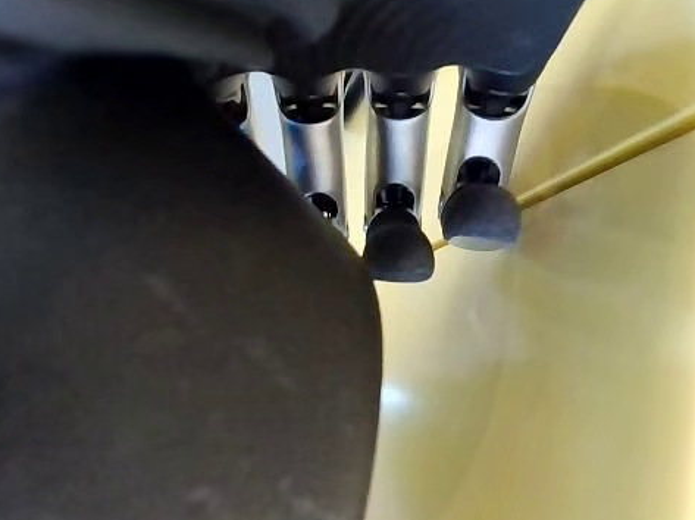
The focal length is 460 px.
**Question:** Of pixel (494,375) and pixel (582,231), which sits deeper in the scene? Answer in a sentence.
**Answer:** Between pixel (582,231) and pixel (494,375), the one that lies farther from the camera is pixel (494,375).

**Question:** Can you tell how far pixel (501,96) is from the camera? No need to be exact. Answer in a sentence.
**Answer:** Judging by eye, pixel (501,96) is 9cm from the camera.

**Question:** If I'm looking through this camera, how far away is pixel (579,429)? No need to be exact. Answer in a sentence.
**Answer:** In camera coordinates, pixel (579,429) has a depth of 12cm.

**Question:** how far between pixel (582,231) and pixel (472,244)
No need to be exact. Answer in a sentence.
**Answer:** The estimated distance from pixel (472,244) to pixel (582,231) is 5cm.

